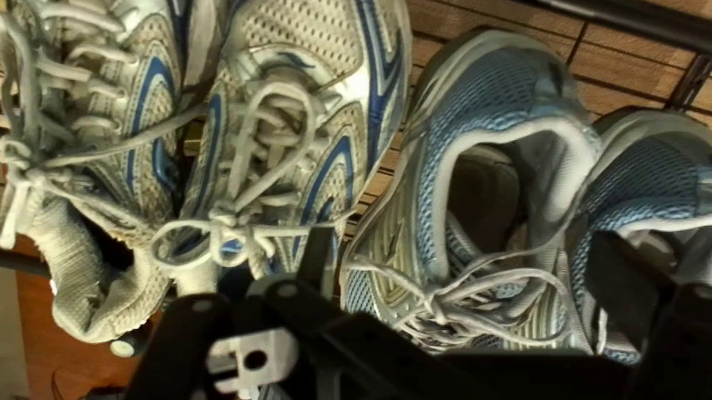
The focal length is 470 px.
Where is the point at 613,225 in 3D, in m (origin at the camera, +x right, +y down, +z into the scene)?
(0.130, 0.013, 0.235)

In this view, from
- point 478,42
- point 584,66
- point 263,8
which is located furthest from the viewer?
point 584,66

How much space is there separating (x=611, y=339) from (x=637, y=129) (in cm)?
11.6

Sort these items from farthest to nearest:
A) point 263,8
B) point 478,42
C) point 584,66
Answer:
point 584,66 > point 478,42 > point 263,8

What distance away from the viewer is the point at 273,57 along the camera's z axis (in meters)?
0.231

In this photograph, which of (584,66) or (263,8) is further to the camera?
(584,66)

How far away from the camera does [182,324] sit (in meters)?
0.102

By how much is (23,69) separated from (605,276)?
25.3 centimetres

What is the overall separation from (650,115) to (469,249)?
0.140 m

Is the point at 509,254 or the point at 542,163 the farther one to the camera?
the point at 542,163

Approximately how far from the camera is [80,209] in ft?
0.746

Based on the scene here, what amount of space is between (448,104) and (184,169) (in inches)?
6.00

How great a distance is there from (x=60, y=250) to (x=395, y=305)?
0.199 m

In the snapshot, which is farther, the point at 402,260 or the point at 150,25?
the point at 402,260

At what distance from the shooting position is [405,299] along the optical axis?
0.277m

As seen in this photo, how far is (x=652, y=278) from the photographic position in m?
0.124

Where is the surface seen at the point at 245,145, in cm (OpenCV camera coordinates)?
(-5.1, -2.5, 22.1)

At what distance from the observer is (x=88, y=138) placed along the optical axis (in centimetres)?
23.2

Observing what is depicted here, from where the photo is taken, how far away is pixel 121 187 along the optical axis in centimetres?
23.7

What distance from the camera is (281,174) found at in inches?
8.91

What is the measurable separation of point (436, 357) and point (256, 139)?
6.95 inches

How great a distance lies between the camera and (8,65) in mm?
237

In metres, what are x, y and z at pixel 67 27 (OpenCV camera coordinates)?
(-0.137, -0.082, 0.228)
